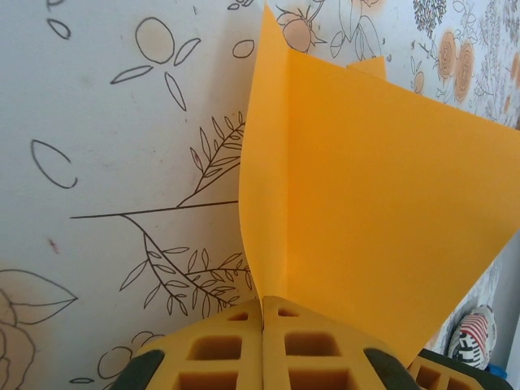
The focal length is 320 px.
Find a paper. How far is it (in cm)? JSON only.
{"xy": [379, 191], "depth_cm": 9.2}
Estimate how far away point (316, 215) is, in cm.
10.1
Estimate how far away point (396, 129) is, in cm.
8.8
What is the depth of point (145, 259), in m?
0.079
